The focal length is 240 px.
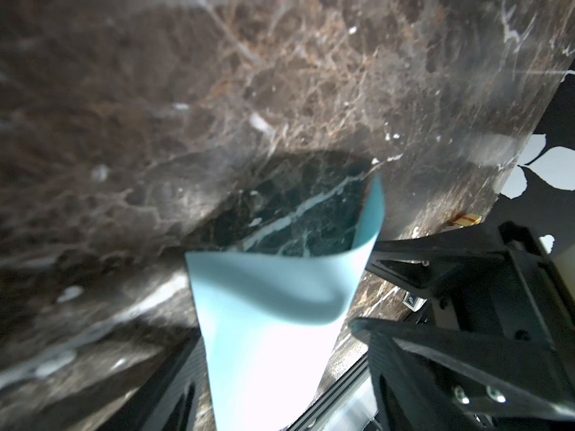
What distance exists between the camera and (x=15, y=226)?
4.7 centimetres

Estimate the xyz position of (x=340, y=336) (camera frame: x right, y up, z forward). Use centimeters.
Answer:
(4.7, -10.1, 21.9)

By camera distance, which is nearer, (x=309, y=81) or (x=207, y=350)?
(x=309, y=81)

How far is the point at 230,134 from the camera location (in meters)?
0.069

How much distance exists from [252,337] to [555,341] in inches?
4.68

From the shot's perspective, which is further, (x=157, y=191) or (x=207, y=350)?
(x=207, y=350)

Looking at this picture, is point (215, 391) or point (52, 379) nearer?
point (52, 379)

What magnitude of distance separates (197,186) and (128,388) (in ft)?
0.235

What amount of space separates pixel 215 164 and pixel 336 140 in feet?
0.177

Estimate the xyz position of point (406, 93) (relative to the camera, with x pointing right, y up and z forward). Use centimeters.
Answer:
(6.0, 5.8, 12.1)

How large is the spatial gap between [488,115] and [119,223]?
0.306m

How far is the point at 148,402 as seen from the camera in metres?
0.064

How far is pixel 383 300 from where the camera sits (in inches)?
10.42

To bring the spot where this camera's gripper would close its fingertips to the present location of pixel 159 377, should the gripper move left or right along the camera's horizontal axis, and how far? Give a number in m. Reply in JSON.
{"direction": "left", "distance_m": 0.037}

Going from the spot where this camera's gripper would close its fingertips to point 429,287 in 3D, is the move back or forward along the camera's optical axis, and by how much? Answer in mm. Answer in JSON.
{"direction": "forward", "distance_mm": 58}

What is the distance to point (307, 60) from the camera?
75 millimetres

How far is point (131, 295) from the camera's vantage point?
0.231ft

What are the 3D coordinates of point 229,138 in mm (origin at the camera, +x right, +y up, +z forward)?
(-17, 21, 69)

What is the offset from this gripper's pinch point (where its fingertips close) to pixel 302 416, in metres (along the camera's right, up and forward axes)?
(0.016, -0.147, 0.160)

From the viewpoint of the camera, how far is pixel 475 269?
136mm

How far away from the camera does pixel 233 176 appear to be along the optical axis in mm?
76

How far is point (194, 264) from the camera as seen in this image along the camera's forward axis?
80mm

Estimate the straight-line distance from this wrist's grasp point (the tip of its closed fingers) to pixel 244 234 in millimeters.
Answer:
45

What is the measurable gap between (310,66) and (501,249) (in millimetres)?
128

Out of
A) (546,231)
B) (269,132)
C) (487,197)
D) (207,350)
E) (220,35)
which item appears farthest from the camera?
(546,231)

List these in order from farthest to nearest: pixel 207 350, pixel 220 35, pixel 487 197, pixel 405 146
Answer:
pixel 487 197 > pixel 405 146 > pixel 207 350 > pixel 220 35
